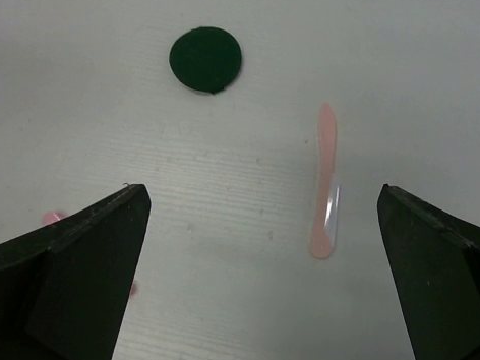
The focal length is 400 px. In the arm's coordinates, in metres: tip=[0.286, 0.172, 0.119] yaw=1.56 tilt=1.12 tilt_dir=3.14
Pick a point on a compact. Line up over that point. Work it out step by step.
Compact: pixel (205, 60)
Spot straight below the gripper: (267, 217)
Offset right in the image ≈ -0.044 m
Offset up in the image ≈ 0.111 m
Image right, in the arm's axes = (cos(yaw), sin(yaw)) = (cos(1.56), sin(1.56)) = (0.011, 1.000)
Image up, in the arm's axes = (-sin(yaw), cos(yaw)) = (-1.000, 0.011)
Move = offset right × image right + offset up × image up = -0.044 × (0.011, 1.000) + 0.111 × (-1.000, 0.011) = (-0.111, -0.043) m
Goal = tip + move = (0.286, 0.172) + (-0.111, -0.043) = (0.175, 0.129) m
Distance to move = √((-0.111)² + (-0.043)²) = 0.119 m
Already lined up (within 0.02 m)? 0.119 ≥ 0.02, so no
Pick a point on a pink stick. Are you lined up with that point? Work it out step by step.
Pink stick: pixel (325, 182)
Spot straight below the gripper: (267, 217)
Offset right in the image ≈ 0.040 m
Offset up in the image ≈ 0.023 m
Image right, in the arm's axes = (cos(yaw), sin(yaw)) = (cos(1.56), sin(1.56)) = (0.011, 1.000)
Image up, in the arm's axes = (-sin(yaw), cos(yaw)) = (-1.000, 0.011)
Move = offset right × image right + offset up × image up = 0.040 × (0.011, 1.000) + 0.023 × (-1.000, 0.011) = (-0.023, 0.040) m
Goal = tip + move = (0.286, 0.172) + (-0.023, 0.040) = (0.263, 0.212) m
Distance to move = √((-0.023)² + 0.040²) = 0.046 m
Lined up (within 0.02 m)? 0.046 ≥ 0.02, so no
